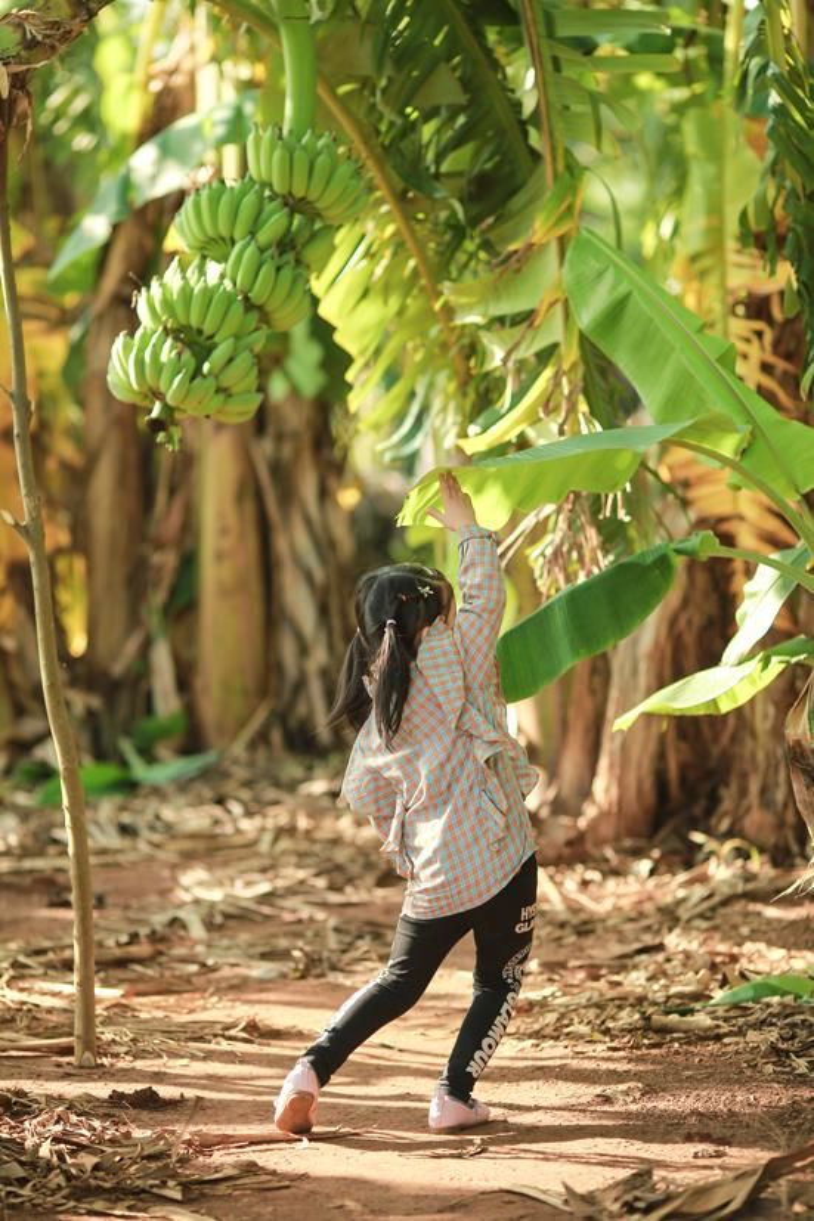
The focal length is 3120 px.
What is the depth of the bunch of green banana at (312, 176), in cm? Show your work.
Endpoints: (249, 135), (360, 203)
Physical size ≈ 33.5 cm
Size in the image = √((360 - 249)² + (203 - 135)²) = 130 px
Distance = focal length · physical size / size in the image = 3120 · 33.5 / 130 = 804.0 cm
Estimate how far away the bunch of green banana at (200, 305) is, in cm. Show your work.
Endpoints: (136, 296), (266, 326)
Physical size ≈ 32.9 cm
Size in the image = √((266 - 136)² + (326 - 296)²) = 133 px
Distance = focal length · physical size / size in the image = 3120 · 32.9 / 133 = 771.8 cm
